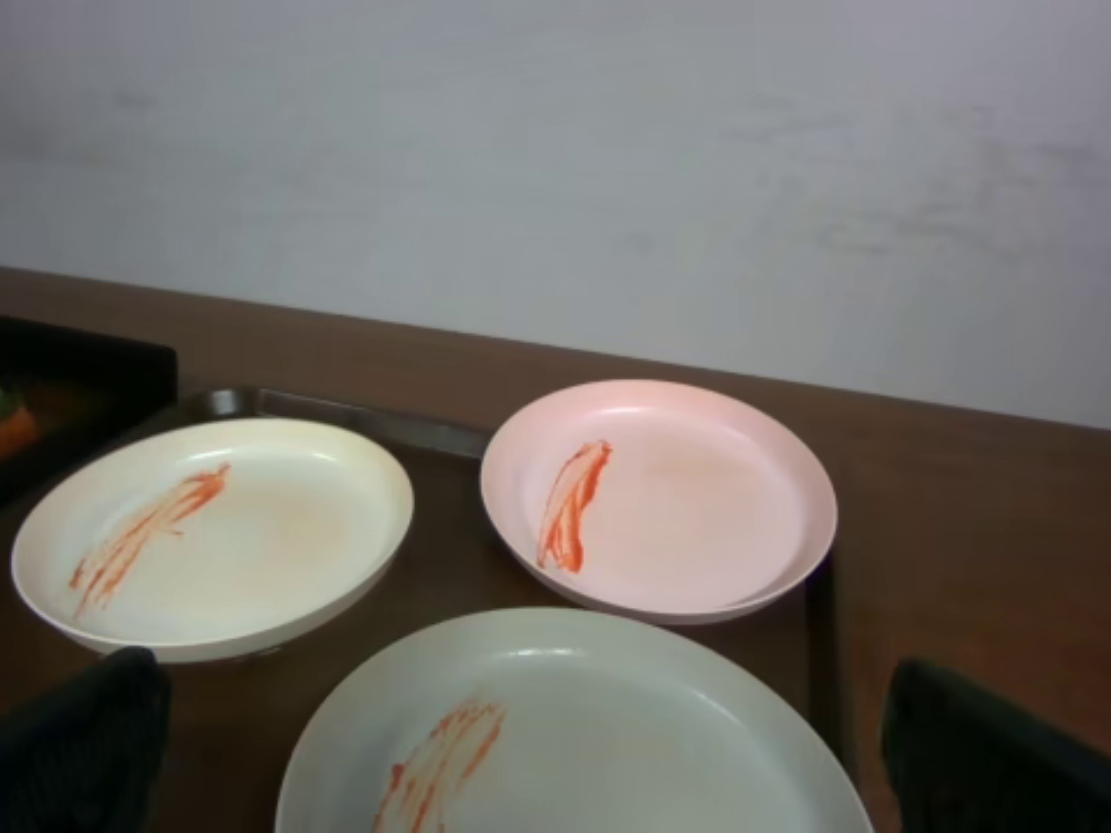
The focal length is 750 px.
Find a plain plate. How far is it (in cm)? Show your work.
Location: (658, 496)
Edge pixels: (484, 460), (828, 541)
Size in pixels = √((828 − 484)² + (541 − 460)²) = 353 px
Real size ≈ 18.4 cm
Depth = focal length × real size ÷ size in pixels = 750 × 18.4 ÷ 353 = 39.1 cm
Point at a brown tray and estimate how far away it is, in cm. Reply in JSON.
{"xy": [246, 702], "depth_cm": 30.1}
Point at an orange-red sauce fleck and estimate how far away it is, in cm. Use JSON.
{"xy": [153, 519], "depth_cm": 40.0}
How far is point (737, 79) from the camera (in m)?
0.51
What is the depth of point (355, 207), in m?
0.63
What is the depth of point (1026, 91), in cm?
46.8
